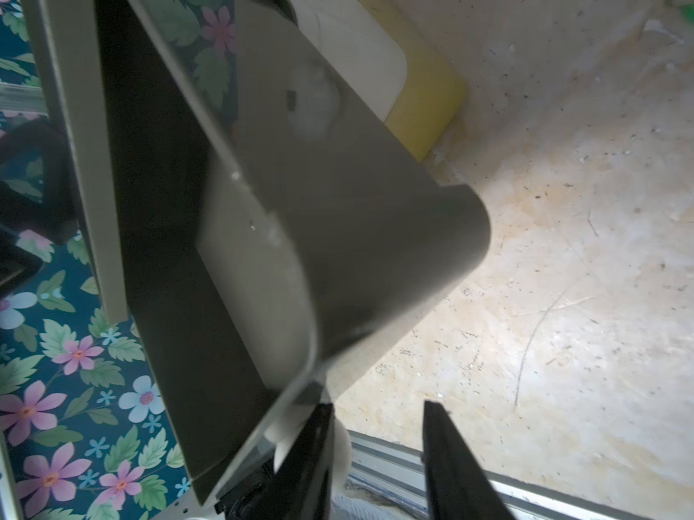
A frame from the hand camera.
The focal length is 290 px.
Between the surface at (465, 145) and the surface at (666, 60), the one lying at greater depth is the surface at (465, 145).
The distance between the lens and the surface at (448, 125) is 22.5 cm.
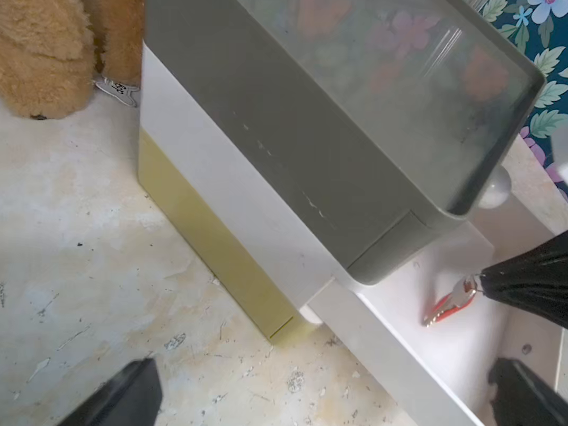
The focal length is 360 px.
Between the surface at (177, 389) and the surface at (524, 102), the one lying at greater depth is the surface at (177, 389).
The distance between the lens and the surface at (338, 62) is 16.6 cm.
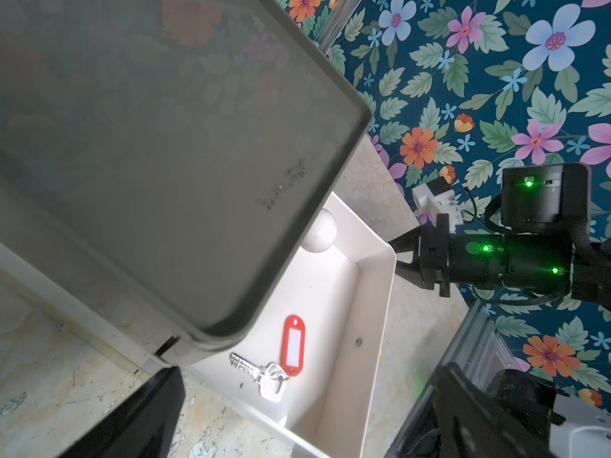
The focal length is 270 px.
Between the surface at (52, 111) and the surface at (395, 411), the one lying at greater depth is the surface at (395, 411).
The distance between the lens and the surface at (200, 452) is 24.2 cm.
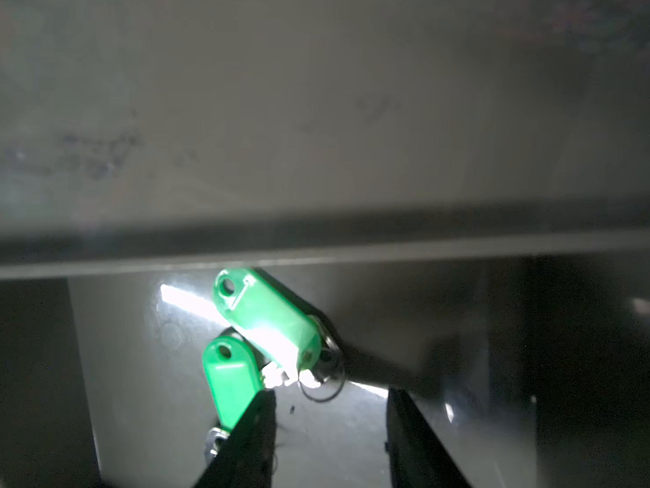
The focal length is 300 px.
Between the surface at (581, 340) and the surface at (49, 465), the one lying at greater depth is the surface at (49, 465).
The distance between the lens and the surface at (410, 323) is 10.8 cm.
